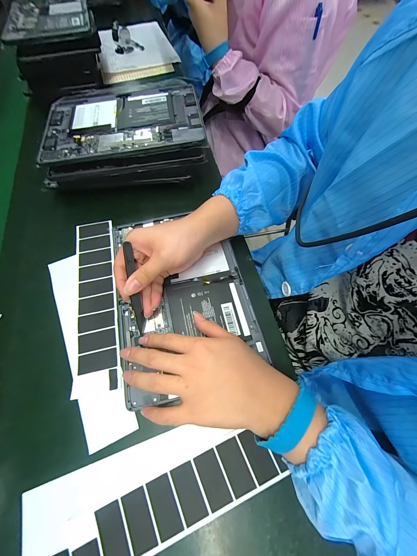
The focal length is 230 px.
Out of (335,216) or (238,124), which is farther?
(238,124)

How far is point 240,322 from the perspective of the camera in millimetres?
289

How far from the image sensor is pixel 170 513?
9.16 inches

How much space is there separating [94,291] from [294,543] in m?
0.36

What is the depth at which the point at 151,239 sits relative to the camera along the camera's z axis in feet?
0.87

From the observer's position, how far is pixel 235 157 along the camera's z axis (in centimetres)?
71.1

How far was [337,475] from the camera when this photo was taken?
0.577 feet

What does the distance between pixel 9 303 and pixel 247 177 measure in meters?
0.37

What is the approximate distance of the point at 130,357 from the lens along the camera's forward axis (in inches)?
9.89

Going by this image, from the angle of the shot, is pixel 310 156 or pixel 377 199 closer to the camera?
pixel 377 199

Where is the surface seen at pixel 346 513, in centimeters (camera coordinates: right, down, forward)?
(10.1, 17.3, 16.9)

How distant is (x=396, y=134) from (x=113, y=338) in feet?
1.14

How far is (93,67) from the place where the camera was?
528 mm

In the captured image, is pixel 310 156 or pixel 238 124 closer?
pixel 310 156

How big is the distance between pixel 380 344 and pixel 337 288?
6.9 cm

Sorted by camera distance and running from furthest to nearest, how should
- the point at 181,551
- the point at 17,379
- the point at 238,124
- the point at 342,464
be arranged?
the point at 238,124 > the point at 17,379 > the point at 181,551 > the point at 342,464

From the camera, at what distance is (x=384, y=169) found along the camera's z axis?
181 millimetres

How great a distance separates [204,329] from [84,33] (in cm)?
65.1

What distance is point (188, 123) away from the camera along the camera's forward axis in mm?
380

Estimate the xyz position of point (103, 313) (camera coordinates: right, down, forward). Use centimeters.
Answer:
(-14.8, 5.0, 32.5)

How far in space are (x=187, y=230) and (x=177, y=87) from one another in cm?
33.1

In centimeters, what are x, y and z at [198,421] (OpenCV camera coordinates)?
(-0.9, 13.3, 21.3)

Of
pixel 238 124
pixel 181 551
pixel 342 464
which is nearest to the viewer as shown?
pixel 342 464
